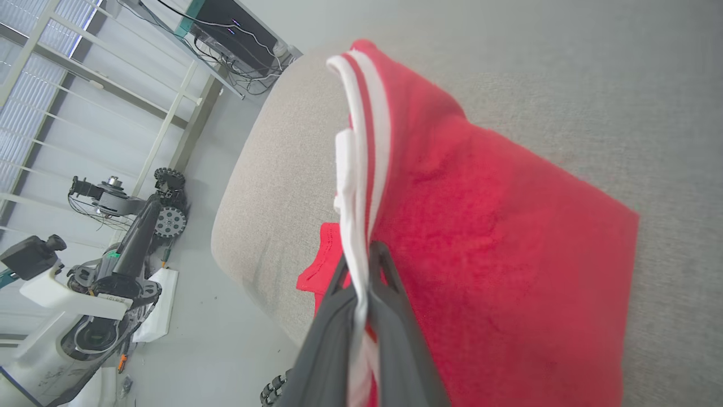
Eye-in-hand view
Query: Is the point at (x=653, y=318) further away from the camera than the point at (x=49, y=162)?
Result: no
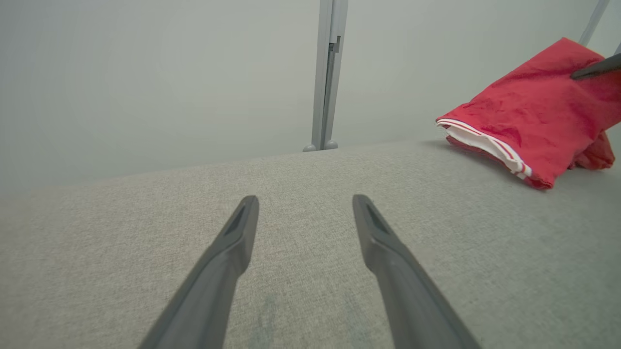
Query: Is the grey metal post @ (x=328, y=73) further away from the camera than the garment @ (x=533, y=117)?
Result: yes
